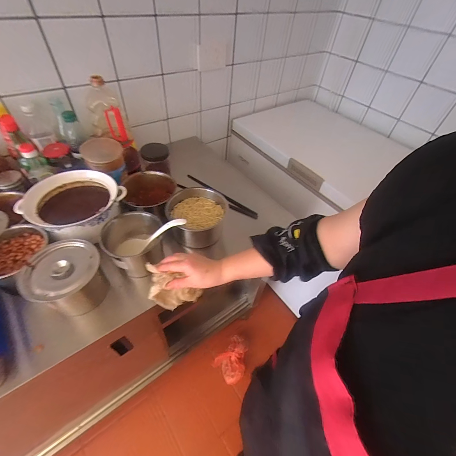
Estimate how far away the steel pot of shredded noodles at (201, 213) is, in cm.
67.1
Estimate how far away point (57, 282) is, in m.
0.449
